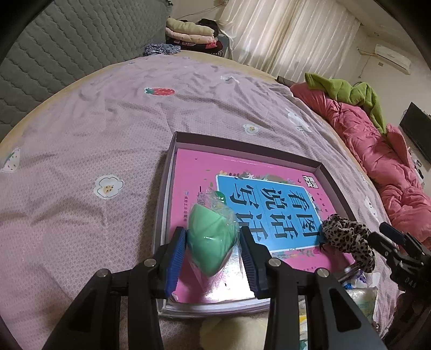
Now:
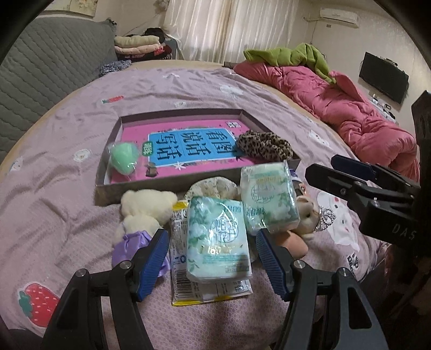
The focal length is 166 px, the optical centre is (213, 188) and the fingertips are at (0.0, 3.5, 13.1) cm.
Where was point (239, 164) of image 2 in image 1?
[323, 258]
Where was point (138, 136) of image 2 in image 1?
[201, 175]
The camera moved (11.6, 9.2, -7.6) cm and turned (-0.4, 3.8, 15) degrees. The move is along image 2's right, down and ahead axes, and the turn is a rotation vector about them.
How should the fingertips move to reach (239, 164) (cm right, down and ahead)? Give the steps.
In image 1: (323, 258)
Lens distortion: too large to triangulate
Depth ≈ 26.5 cm
Right of the camera = (x − centre x) × depth ÷ focal length = (239 − 213) × 26.5 ÷ 166 = 4.2 cm
Down from the camera = (y − centre y) × depth ÷ focal length = (164 − 188) × 26.5 ÷ 166 = -3.8 cm
From the fingertips = (right, down, depth) − fingertips = (4.2, -3.8, 26.5) − (0.0, 3.5, 13.1) = (4.2, -7.3, 13.4) cm
Would closing now pinch that exact spot? no
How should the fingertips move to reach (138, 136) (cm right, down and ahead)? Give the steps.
In image 1: (201, 175)
Lens distortion: too large to triangulate
Depth ≈ 29.7 cm
Right of the camera ≈ -15.2 cm
Down from the camera ≈ -10.4 cm
From the fingertips = (right, down, depth) − fingertips = (-15.2, -10.4, 29.7) − (0.0, 3.5, 13.1) = (-15.2, -13.9, 16.6) cm
Would closing now pinch that exact spot? no
